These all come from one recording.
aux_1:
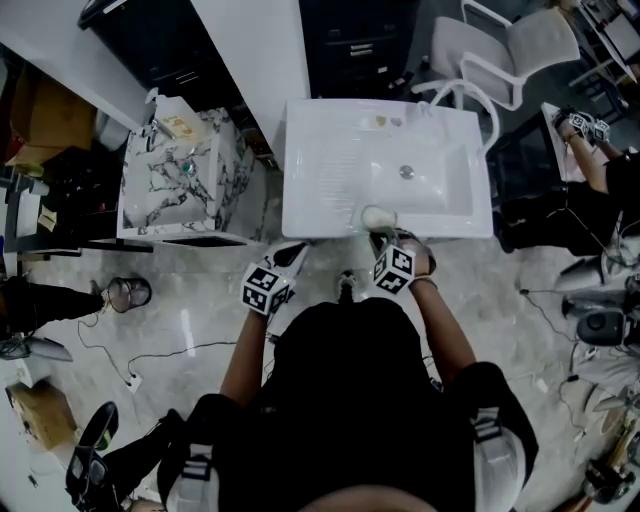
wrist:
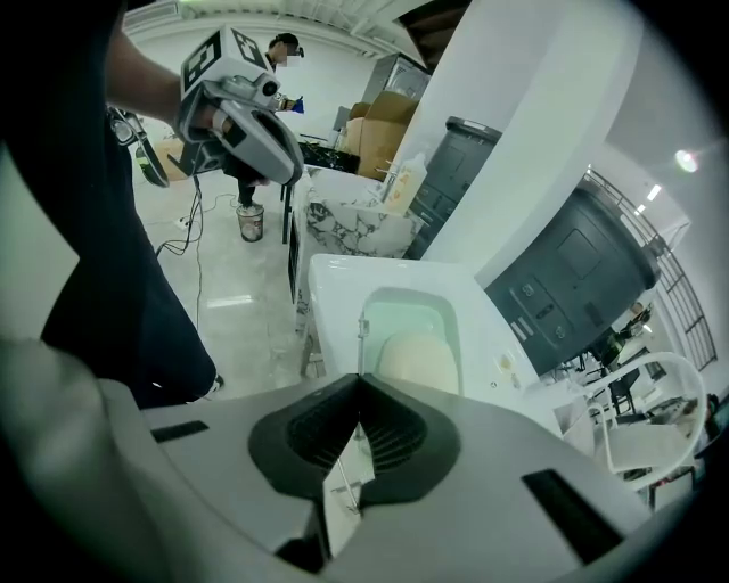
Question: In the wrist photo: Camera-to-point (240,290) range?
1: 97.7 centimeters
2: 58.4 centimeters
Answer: 1

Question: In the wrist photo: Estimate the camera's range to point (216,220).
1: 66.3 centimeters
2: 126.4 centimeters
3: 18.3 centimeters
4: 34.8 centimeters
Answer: 2

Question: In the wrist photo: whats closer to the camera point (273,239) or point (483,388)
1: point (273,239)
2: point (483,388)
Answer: 2

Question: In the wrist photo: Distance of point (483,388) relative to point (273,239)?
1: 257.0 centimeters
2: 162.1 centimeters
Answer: 2

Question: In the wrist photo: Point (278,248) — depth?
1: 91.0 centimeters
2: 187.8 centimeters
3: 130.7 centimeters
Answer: 3

